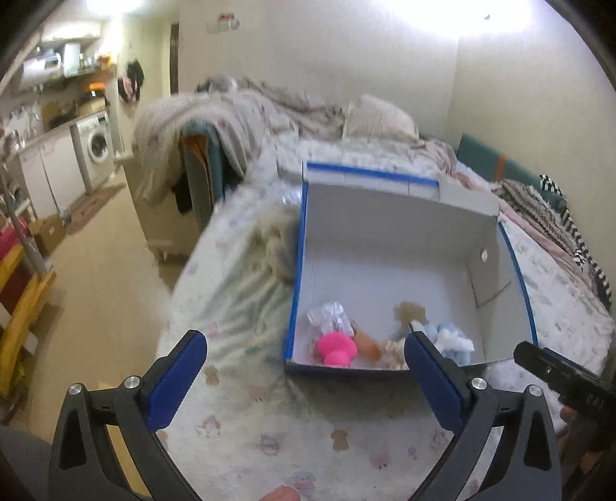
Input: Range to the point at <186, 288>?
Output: The z-distance from the camera to the point at <186, 288> is 0.354 meters.
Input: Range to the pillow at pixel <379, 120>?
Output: The z-distance from the camera to the pillow at pixel <379, 120> is 1.047 meters.
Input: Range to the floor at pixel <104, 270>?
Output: The z-distance from the camera to the floor at pixel <104, 270> is 0.990 meters.
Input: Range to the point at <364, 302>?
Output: The z-distance from the camera to the point at <364, 302> is 0.344 meters.
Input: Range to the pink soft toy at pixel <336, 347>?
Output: The z-distance from the camera to the pink soft toy at pixel <336, 347> is 0.266 meters.
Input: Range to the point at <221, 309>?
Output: The z-distance from the camera to the point at <221, 309> is 0.334 meters.
